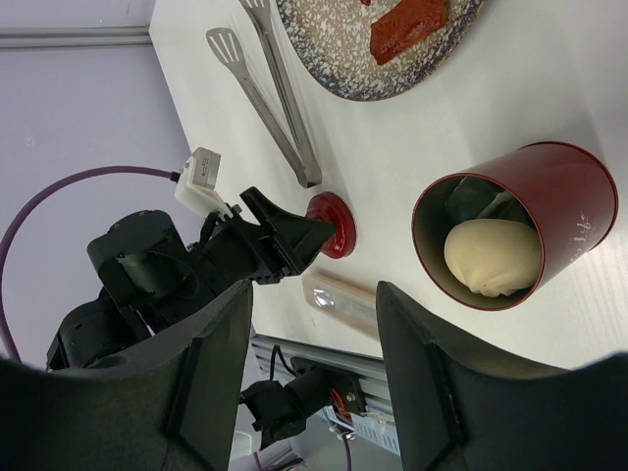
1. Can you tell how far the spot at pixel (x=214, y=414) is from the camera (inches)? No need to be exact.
It's 4in away.
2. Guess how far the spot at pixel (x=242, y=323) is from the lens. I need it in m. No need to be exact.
That's 0.13m.
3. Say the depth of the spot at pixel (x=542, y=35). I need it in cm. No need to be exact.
Maybe 24cm.
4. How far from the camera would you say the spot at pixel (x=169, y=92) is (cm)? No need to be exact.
86cm, roughly.
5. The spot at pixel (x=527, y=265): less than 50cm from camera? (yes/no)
Yes.
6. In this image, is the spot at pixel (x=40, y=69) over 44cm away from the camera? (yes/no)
Yes.
